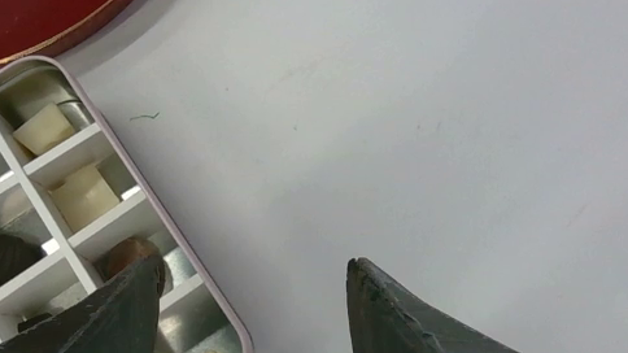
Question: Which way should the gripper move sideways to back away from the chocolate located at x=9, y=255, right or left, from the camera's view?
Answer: Right.

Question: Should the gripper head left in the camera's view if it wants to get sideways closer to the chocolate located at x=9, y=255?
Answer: Yes.

